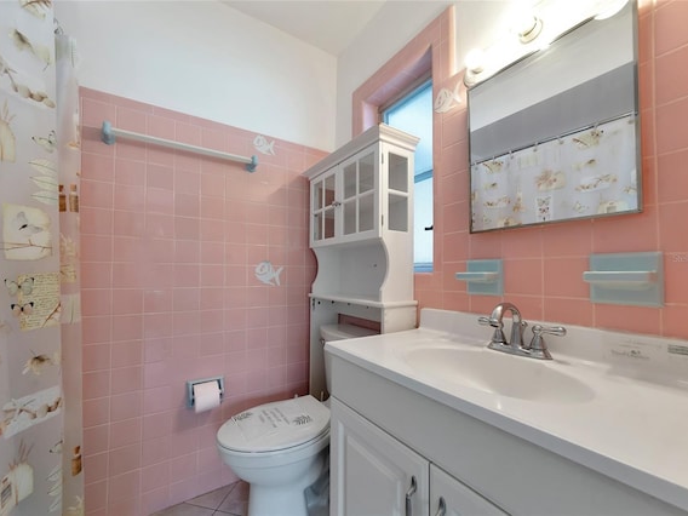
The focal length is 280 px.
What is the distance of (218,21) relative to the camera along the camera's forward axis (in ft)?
4.66

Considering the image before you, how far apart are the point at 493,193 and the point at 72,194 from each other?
1491 millimetres

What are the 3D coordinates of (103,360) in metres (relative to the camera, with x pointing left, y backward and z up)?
(1.01, -1.12, -0.43)

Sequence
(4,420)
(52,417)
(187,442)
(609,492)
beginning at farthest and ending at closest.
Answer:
1. (187,442)
2. (52,417)
3. (4,420)
4. (609,492)

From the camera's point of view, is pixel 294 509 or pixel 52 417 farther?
pixel 294 509

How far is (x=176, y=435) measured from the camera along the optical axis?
1267 mm

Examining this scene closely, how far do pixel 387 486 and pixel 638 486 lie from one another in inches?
21.0

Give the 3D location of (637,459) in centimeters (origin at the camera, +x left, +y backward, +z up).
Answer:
(-37, -38, -25)

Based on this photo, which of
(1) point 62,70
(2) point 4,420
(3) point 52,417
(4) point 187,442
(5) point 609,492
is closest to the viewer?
(5) point 609,492

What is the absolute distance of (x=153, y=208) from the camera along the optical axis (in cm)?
124

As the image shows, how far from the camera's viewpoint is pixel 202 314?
134 cm

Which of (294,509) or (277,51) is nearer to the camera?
(294,509)

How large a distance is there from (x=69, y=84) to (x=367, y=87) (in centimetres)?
133

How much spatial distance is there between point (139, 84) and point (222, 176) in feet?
1.68

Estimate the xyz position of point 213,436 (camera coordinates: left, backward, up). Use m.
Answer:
(0.65, -1.35, -0.88)

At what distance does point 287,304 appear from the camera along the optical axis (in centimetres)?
160

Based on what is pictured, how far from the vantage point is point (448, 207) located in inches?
45.6

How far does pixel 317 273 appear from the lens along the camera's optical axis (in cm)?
163

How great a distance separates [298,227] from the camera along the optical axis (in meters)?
1.65

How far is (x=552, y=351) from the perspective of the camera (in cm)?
85

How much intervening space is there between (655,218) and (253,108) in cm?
164

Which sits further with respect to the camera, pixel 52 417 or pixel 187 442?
pixel 187 442

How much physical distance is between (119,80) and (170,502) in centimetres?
192
